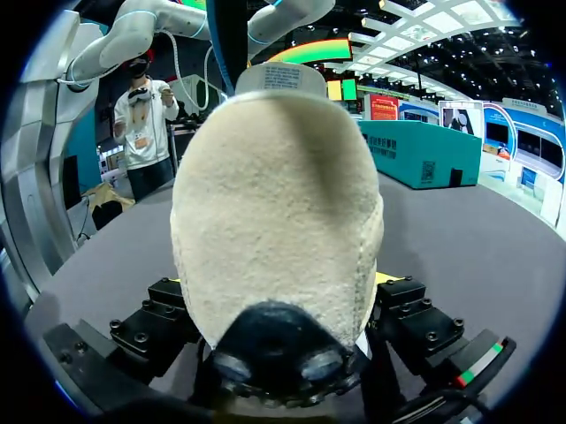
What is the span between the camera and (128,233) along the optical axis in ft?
0.695

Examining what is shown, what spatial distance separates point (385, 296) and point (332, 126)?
0.071 metres

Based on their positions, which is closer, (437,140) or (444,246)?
(444,246)

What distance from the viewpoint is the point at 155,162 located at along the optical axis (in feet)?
3.387

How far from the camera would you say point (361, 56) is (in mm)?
4633

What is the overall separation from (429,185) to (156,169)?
1433 millimetres

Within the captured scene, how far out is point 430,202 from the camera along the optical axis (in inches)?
10.24

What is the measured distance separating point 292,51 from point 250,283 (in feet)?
21.273

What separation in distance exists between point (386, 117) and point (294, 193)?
275.45 inches

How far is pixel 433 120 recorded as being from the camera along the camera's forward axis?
14.217ft

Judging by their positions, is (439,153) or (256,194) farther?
(439,153)

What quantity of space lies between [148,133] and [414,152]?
1.374 metres

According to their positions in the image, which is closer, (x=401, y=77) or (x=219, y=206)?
(x=219, y=206)

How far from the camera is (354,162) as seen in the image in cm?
5.3

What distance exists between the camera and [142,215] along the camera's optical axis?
0.893 ft

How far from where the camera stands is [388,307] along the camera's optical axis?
0.200 feet

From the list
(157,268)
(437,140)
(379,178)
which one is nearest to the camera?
(157,268)

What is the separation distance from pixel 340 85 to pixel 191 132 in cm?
493.1

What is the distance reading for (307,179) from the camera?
51 millimetres

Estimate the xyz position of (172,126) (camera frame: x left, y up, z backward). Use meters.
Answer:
(1.194, 0.800, -1.580)

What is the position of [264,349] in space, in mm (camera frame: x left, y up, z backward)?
(6, -41, -40)

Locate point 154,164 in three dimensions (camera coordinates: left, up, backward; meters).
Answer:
(0.912, 0.265, -1.036)

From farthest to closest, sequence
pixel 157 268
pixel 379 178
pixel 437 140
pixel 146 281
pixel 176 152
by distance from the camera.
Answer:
pixel 176 152 > pixel 379 178 > pixel 437 140 > pixel 157 268 > pixel 146 281
